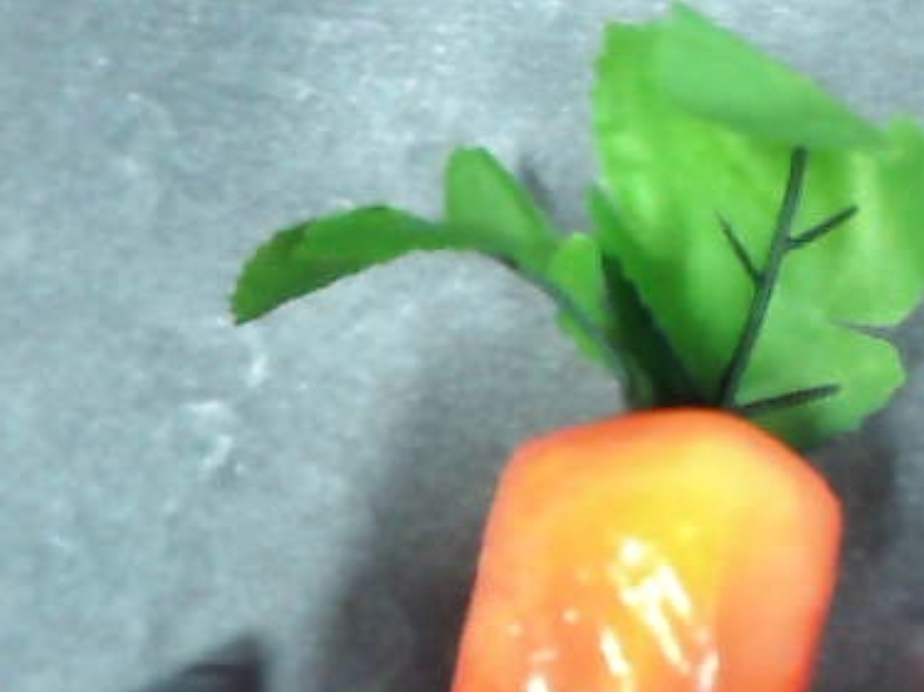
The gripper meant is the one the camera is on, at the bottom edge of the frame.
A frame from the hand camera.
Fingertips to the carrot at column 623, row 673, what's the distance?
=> The gap is 2.9 cm.
